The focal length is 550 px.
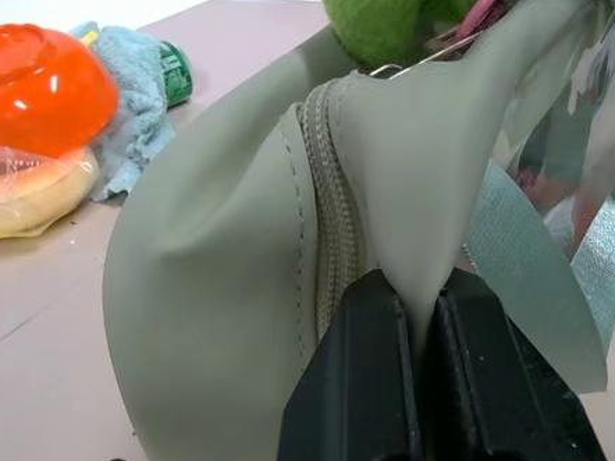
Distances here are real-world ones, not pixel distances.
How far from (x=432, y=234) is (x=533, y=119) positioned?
79mm

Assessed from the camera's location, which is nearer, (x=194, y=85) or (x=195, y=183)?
(x=195, y=183)

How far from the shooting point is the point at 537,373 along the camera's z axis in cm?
6.3

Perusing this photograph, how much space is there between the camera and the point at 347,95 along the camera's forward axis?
10.2 cm

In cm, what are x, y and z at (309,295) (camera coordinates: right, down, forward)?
(0.1, 1.2, 10.3)

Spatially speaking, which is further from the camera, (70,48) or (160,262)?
(70,48)

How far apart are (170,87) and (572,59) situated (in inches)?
14.95

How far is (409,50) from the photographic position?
0.127m

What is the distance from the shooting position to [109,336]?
0.364ft

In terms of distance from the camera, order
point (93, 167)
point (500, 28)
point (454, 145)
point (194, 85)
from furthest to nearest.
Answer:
point (194, 85), point (93, 167), point (500, 28), point (454, 145)

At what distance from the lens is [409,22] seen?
4.88 inches

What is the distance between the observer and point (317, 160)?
0.331ft

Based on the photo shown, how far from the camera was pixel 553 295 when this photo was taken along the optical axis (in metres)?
0.123

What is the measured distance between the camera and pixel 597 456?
56mm

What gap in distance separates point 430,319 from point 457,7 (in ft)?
0.261

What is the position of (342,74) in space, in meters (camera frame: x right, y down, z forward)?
(0.009, -0.037, 0.132)

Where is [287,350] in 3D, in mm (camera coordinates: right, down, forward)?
(-4, 23, 106)

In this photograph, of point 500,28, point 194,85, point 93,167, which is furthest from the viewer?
point 194,85

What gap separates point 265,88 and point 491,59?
4.9cm

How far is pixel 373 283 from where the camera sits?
84mm

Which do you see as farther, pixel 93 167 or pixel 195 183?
pixel 93 167

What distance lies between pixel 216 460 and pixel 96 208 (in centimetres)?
29.4

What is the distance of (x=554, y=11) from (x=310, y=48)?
0.057 metres
